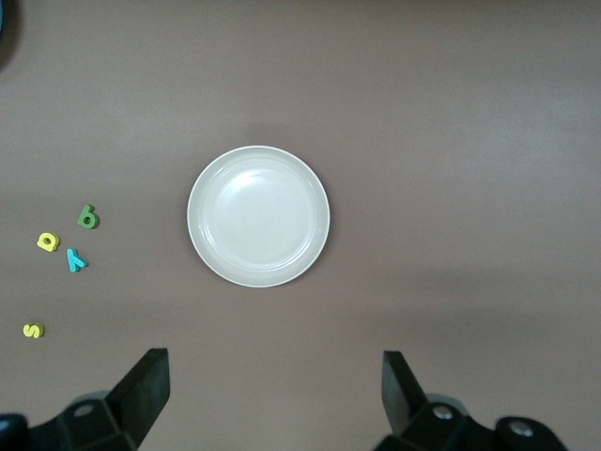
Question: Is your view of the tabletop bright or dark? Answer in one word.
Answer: Bright

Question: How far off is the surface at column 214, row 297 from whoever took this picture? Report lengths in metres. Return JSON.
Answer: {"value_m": 0.547}

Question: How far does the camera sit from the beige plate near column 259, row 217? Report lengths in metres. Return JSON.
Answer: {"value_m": 0.527}

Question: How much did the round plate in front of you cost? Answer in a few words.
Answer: Can't tell from the photo

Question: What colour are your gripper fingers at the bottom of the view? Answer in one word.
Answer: Black

